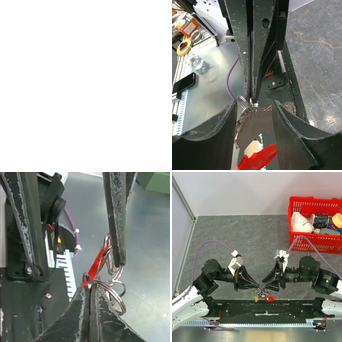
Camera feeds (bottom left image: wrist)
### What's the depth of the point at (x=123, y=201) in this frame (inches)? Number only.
5.4

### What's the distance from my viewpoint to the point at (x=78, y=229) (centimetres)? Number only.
62.1

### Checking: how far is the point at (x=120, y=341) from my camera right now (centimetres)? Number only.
8.2

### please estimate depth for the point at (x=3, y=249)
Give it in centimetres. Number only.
54.2

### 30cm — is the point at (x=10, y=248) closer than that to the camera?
no

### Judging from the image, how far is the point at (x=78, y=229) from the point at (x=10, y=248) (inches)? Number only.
5.8

